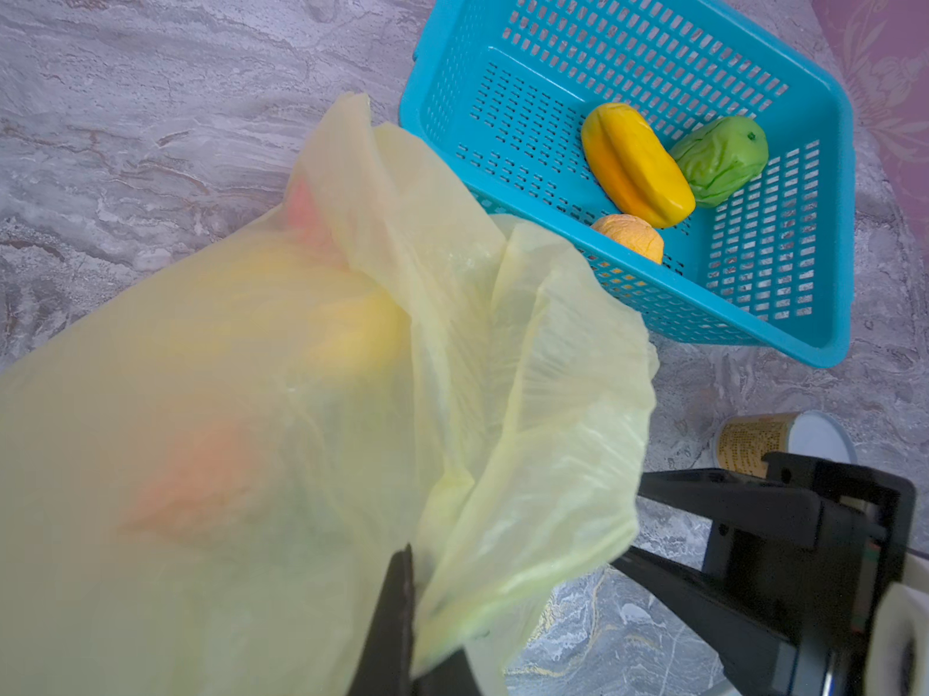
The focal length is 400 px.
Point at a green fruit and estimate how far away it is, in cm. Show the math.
Location: (718, 155)
Edge pixels: (707, 124), (741, 187)
Span in pixels = √((741 - 707)² + (187 - 124)²) = 72 px
True span ≈ 6.3 cm
Distance = focal length × true span / span in pixels = 400 × 6.3 / 72 = 35.0 cm
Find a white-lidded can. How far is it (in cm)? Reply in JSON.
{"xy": [808, 433], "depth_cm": 31.8}
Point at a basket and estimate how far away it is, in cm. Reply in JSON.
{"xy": [519, 64], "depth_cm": 39.8}
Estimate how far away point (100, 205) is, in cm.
28.1
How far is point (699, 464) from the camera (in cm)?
36.0
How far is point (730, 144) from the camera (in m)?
0.350
